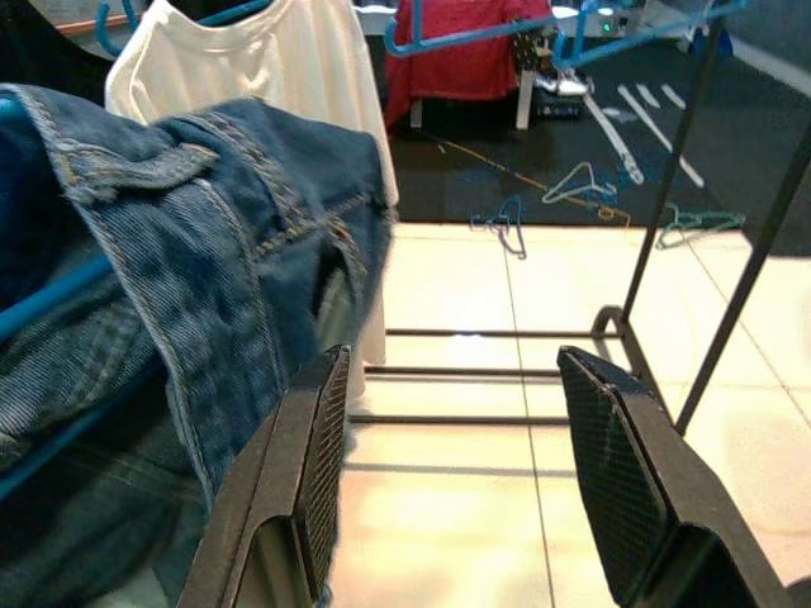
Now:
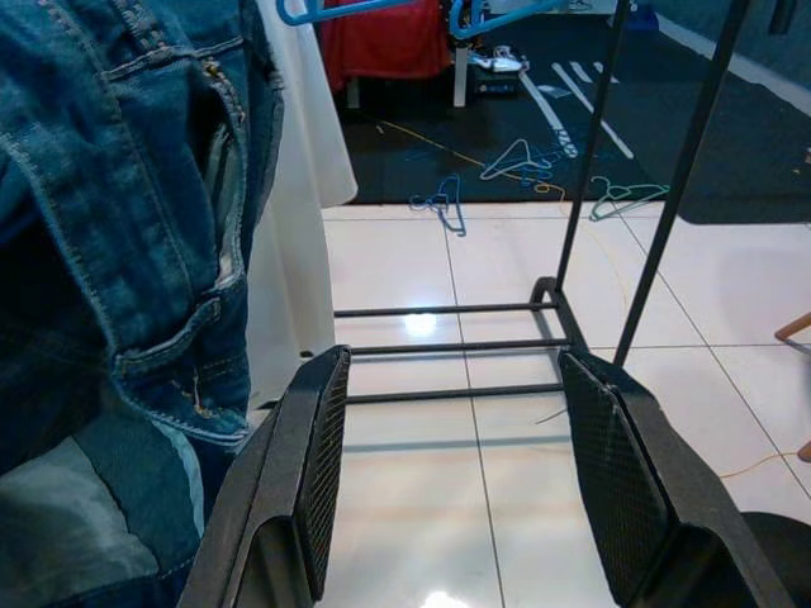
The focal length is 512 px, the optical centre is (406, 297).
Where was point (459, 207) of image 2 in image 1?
[520, 229]
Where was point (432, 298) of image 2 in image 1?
[490, 321]
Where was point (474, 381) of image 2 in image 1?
[532, 409]
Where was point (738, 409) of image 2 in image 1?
out of view
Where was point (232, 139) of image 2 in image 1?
moved
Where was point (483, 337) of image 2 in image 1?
[543, 364]
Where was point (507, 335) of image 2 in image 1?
hidden
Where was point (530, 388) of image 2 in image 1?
hidden
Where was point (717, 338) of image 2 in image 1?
[796, 379]
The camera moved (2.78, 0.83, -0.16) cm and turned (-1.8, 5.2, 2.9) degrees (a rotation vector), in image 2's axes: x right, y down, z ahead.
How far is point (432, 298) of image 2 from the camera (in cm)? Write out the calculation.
Match in image 1: (490, 321)
Lens distortion: small
Without the rotation = (490, 321) rotated by (1.8, -5.2, -2.9) degrees = (444, 302)
Shift in x = 444 − 432 = 12 px
Pixels from centre = 444 − 406 = 38 px
Depth = (focal length × move right − pixels from centre × move ahead) ÷ shift = (512 × 2.78 − 38 × (-0.16)) ÷ 12 = (1423.36 − (-6.08)) ÷ 12 = 1429.44 ÷ 12 = 119.1 cm
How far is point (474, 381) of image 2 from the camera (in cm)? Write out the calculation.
Match in image 1: (532, 409)
Lens distortion: small
Without the rotation = (532, 409) rotated by (1.8, -5.2, -2.9) degrees = (488, 385)
Shift in x = 488 − 474 = 14 px
Pixels from centre = 488 − 406 = 82 px
Depth = (focal length × move right − pixels from centre × move ahead) ÷ shift = (512 × 2.78 − 82 × (-0.16)) ÷ 14 = (1423.36 − (-13.12)) ÷ 14 = 1436.48 ÷ 14 = 102.6 cm
